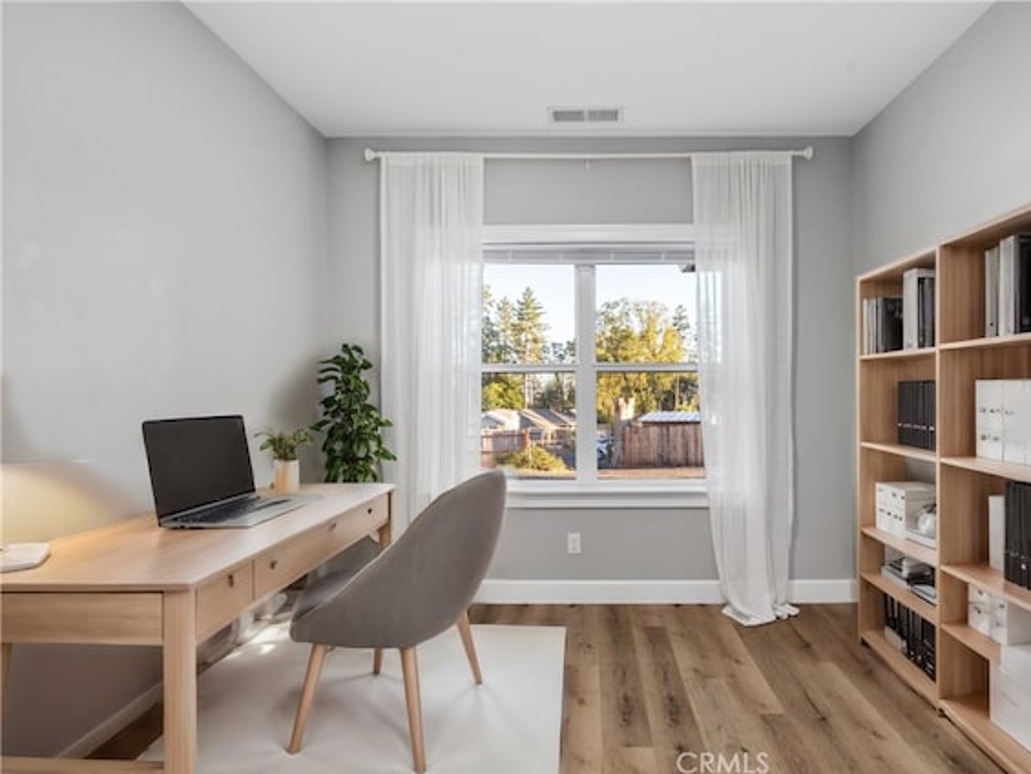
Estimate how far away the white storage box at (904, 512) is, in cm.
270.1
